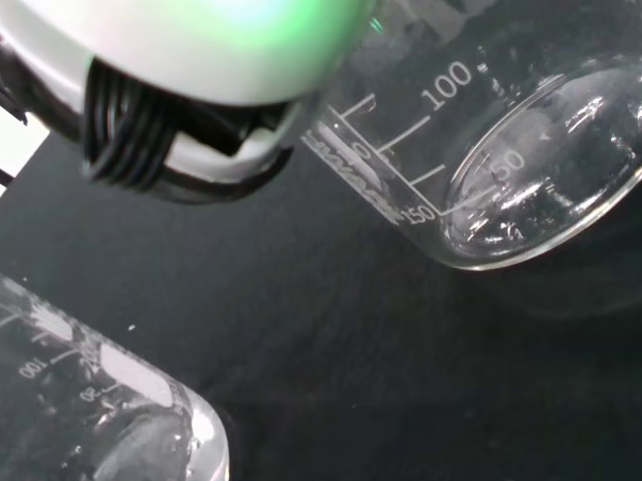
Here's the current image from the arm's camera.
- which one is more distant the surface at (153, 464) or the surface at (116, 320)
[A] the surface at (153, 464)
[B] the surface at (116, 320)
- B
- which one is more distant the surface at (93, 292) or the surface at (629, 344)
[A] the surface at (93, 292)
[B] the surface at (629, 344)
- A
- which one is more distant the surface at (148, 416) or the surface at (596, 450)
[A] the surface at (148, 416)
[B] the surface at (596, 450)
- A
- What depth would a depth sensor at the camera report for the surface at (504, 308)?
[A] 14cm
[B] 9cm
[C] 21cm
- A
